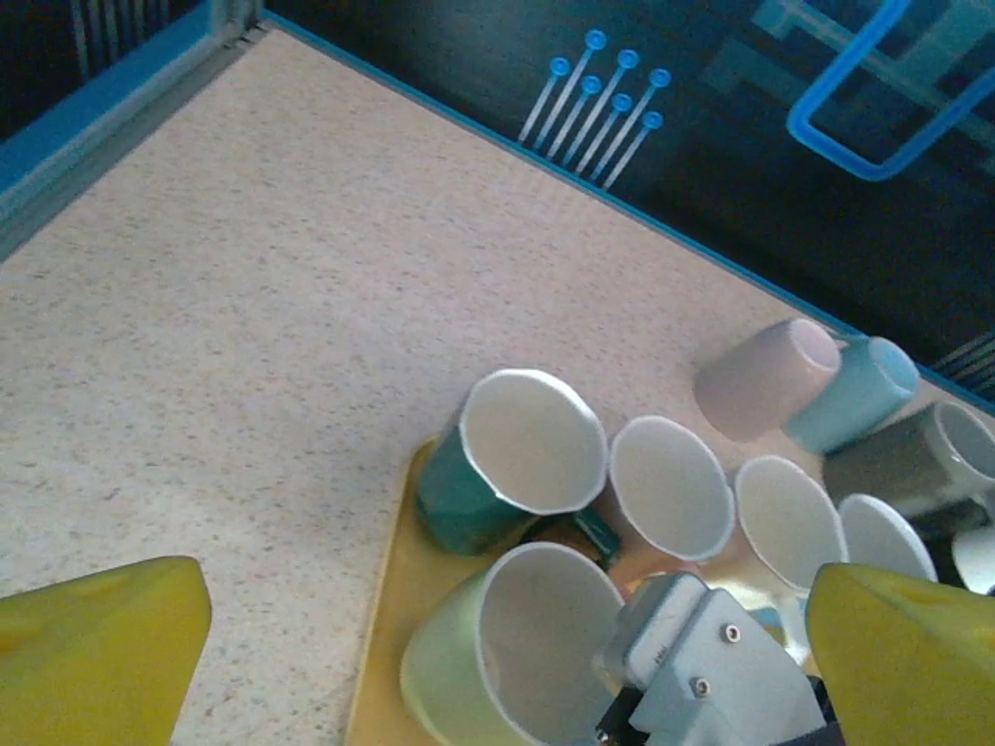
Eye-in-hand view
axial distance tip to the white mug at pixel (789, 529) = 0.230 m
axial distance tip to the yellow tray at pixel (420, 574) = 0.200 m
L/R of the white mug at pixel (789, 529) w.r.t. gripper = right
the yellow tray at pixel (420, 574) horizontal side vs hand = left
